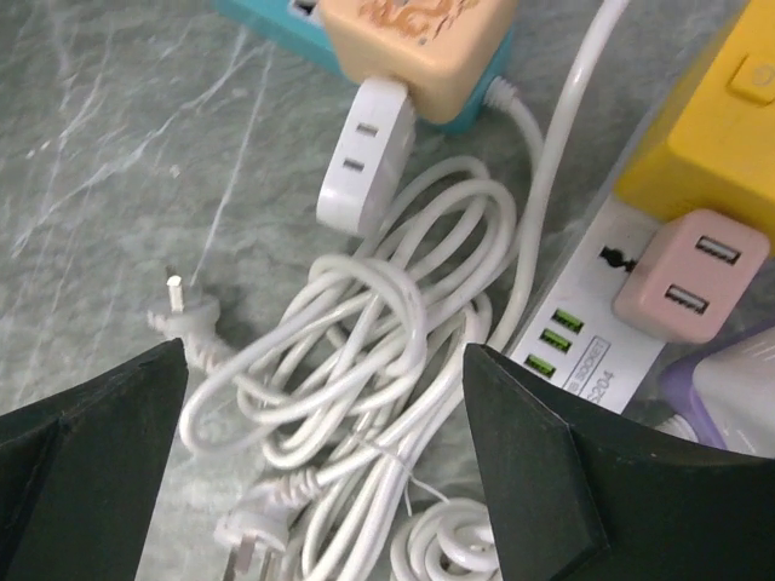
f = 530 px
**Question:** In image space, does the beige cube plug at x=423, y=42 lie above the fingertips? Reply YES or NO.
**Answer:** YES.

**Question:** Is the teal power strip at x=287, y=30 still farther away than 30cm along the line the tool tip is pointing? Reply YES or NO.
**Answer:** NO

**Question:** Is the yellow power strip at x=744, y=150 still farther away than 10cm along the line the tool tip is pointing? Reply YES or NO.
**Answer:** NO

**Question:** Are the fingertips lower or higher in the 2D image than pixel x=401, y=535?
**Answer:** In the 2D image, the fingertips appear higher than pixel x=401, y=535.

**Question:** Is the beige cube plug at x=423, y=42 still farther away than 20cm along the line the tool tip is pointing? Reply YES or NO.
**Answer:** NO

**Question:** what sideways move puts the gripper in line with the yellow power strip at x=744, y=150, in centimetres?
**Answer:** Close to 12.1cm to the right.

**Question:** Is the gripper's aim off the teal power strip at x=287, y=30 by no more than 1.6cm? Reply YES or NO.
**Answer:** NO

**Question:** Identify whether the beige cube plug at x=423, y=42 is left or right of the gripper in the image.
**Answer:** Hmm, right.

